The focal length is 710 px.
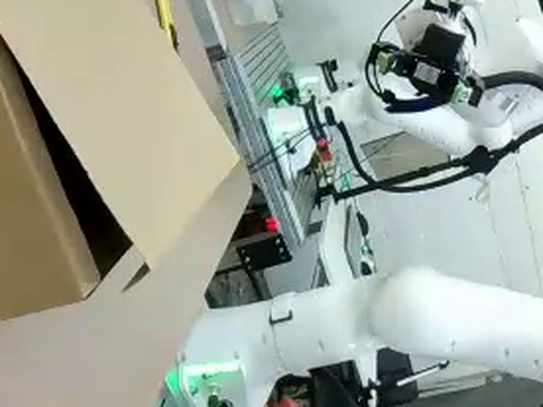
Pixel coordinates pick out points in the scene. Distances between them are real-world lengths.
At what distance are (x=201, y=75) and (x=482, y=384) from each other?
352.8 centimetres

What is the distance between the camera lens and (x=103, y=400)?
50.9cm

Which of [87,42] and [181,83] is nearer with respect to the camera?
[87,42]

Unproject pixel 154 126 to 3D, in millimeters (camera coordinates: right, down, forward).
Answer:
(-75, -50, 457)

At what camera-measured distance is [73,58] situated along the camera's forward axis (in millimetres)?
398

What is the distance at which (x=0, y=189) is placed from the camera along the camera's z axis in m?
0.353

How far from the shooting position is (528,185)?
355.0 cm

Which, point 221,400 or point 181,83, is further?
point 221,400

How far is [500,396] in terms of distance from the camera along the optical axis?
12.692 feet

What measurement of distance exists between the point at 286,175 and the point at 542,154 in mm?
1969

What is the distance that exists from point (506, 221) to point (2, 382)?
11.607ft

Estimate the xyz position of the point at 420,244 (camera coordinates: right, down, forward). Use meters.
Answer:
(0.797, 0.212, 3.768)

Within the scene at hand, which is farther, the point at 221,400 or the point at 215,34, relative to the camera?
the point at 215,34

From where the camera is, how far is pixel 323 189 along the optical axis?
2.543 metres

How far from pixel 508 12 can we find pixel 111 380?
3.155 m

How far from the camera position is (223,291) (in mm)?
3366

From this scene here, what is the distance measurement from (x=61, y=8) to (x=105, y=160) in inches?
4.30

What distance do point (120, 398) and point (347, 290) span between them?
492mm

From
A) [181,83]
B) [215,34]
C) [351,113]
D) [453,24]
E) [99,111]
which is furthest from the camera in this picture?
[351,113]

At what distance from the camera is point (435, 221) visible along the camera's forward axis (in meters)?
3.698

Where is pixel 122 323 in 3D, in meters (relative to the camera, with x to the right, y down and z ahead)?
(-0.122, 0.098, 0.575)

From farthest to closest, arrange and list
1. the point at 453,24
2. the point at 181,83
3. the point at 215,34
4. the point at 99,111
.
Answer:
the point at 215,34 → the point at 453,24 → the point at 181,83 → the point at 99,111

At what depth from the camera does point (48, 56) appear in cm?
37.0
